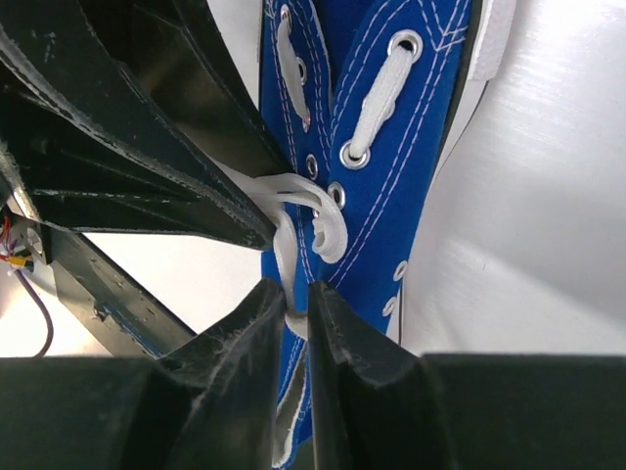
> How much distance lies between the point at (565,245) and the point at (269,312), point to point in m? No need to be exact.
0.11
> The point at (217,64) is how far from the point at (492,263) in m? No need to be exact.
0.13
> Which sits further from the lens, the point at (217,64) or the point at (565,245)?
point at (565,245)
> Depth of the point at (613,28) from the viewer in m? No need to be exact.
0.13
> What's the z-distance of the point at (269,312) from the camera in m? No need to be exact.
0.11
> What's the distance to the point at (349,153) from the camera position in m? No need to be exact.
0.14
> How far are the point at (349,153) and the point at (613,28) from each other in m? No need to be exact.
0.09
